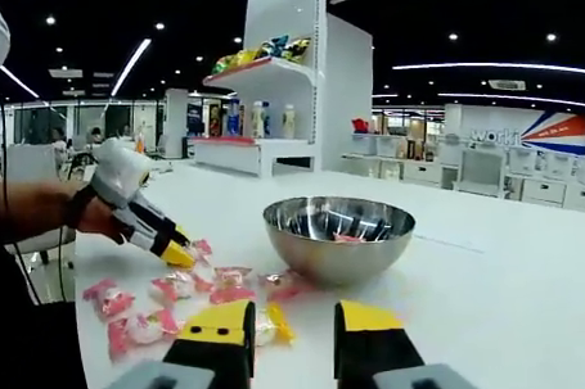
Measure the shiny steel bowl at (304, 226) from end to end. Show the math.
Physical size ≈ 15.4 cm
Opposite edges: (271, 241), (408, 241)
Size in the image = 408 − 271 = 137 px
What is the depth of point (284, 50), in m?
1.24
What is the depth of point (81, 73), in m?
4.88
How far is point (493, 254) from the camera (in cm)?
38.3
